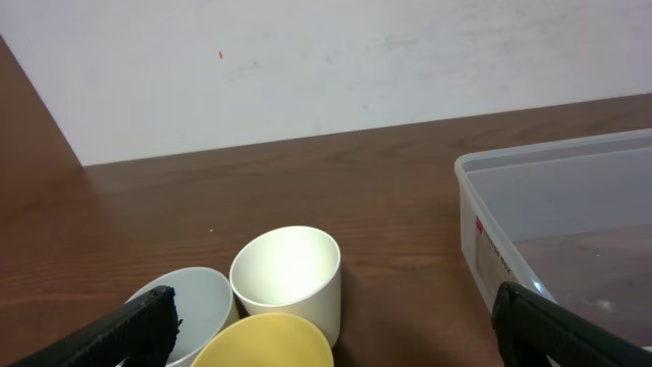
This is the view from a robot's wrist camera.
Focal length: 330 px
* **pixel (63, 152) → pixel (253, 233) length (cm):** 49.5
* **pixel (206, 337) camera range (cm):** 24.6
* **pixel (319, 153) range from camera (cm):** 55.6
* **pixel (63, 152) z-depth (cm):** 63.1
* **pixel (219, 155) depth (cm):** 60.8
